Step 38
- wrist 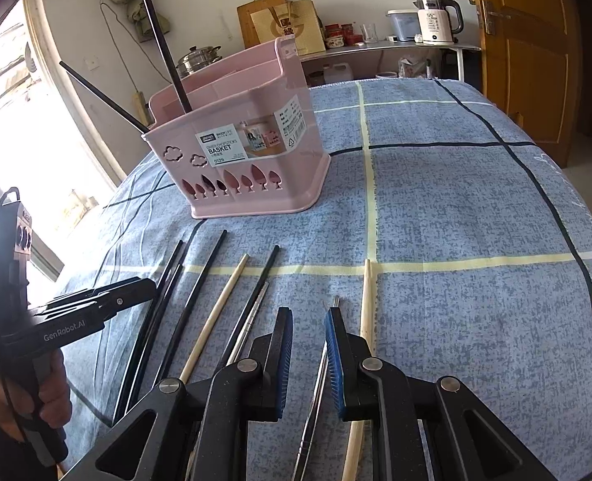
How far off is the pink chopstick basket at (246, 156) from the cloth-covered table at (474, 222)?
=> 17.9 centimeters
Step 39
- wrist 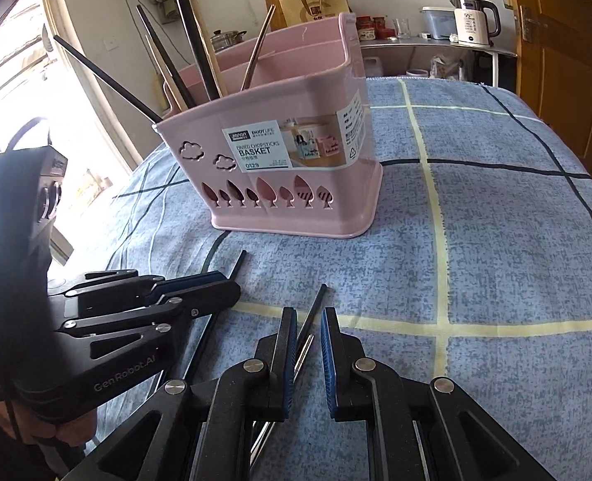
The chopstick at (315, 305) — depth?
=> 14.5 centimeters
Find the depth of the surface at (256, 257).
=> 18.5 centimeters
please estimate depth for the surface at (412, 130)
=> 24.7 centimeters
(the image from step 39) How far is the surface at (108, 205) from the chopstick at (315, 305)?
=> 46.3 centimeters
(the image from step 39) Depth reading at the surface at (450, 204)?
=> 16.2 centimeters
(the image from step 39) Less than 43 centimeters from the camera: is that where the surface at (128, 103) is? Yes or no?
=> no
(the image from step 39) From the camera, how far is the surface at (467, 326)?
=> 10.6 centimeters
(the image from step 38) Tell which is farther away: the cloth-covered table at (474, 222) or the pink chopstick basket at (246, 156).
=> the pink chopstick basket
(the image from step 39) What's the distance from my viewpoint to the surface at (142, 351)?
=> 8.5 centimeters
